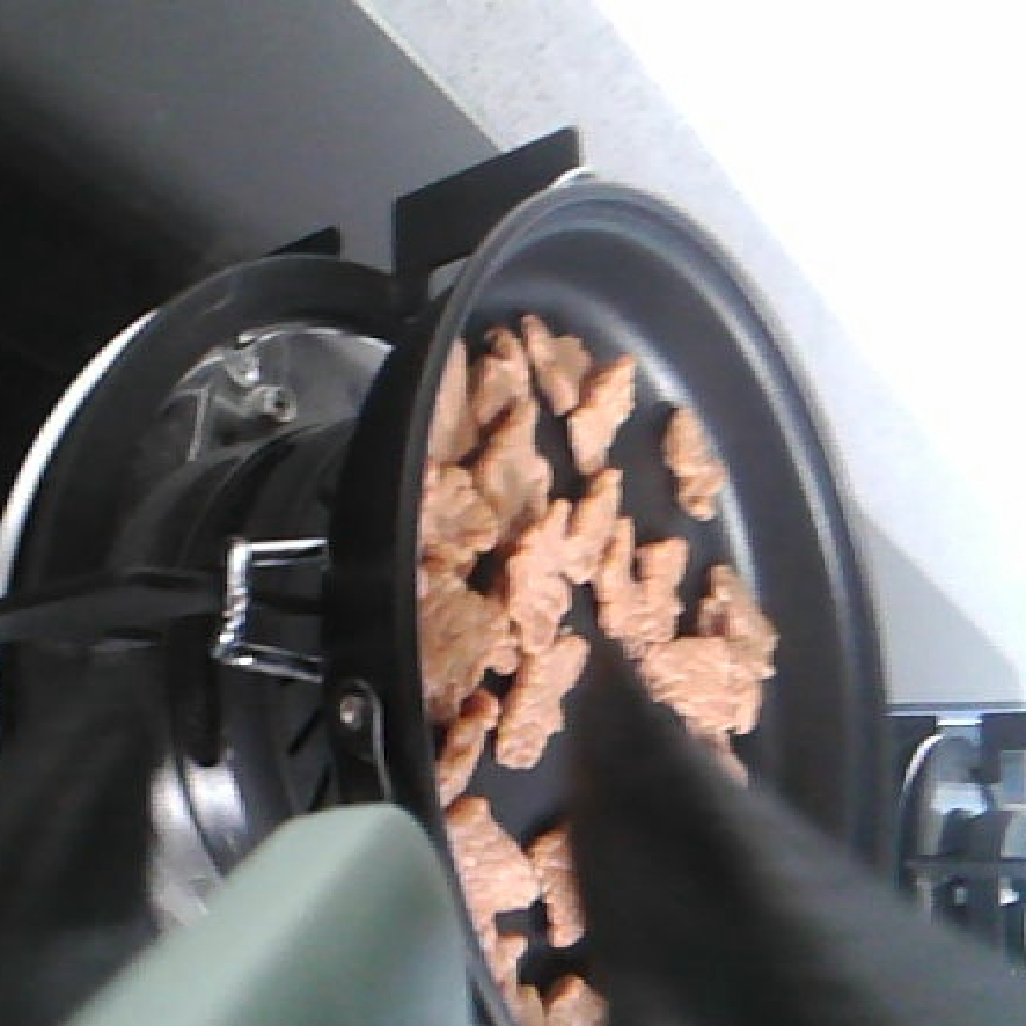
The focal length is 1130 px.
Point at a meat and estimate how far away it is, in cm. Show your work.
Pixel: (547, 672)
Opposite edges: (515, 767), (560, 637)
Size in the image = √((560 − 515)² + (767 − 637)²) = 138 px
Physical size ≈ 2.5 cm
Distance = focal length × physical size / size in the image = 1130 × 2.5 / 138 = 20.5 cm
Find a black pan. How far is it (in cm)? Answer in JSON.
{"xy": [610, 265], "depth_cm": 22.1}
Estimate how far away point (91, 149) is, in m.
0.228
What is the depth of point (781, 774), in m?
0.252
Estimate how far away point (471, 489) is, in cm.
18.4
